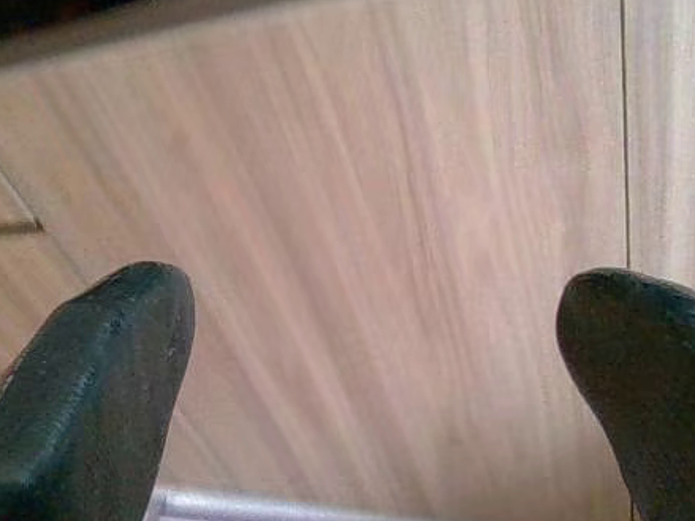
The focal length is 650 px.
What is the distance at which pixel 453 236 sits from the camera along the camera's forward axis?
1.603 ft

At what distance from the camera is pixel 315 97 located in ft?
1.417

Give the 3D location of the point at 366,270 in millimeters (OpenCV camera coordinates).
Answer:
(16, 8, 541)

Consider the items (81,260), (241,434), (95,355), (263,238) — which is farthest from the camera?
(241,434)

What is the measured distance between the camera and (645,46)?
0.351 m

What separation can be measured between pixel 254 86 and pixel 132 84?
97mm

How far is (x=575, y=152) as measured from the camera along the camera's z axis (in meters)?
0.410

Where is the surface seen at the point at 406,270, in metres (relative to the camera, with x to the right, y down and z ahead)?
(0.048, 0.008, 0.528)

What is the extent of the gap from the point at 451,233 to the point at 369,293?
0.353ft

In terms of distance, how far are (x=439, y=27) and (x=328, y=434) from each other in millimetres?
525

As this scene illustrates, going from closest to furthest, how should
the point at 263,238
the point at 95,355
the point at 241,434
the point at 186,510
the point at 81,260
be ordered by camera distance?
the point at 95,355 → the point at 263,238 → the point at 81,260 → the point at 241,434 → the point at 186,510

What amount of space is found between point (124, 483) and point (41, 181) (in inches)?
22.07

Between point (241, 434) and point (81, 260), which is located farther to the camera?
point (241, 434)

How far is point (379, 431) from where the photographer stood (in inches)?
28.61

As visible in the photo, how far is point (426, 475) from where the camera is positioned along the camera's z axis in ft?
2.537

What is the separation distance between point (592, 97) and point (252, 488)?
2.483 ft

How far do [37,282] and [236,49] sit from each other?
40.9cm

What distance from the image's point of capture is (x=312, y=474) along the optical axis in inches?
33.63

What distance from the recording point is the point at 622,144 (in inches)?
15.60

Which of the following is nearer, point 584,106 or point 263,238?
point 584,106

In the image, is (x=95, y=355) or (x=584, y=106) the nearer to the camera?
(x=95, y=355)

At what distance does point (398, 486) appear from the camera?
0.818 metres

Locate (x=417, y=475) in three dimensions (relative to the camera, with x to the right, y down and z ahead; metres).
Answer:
(0.084, 0.259, 0.779)
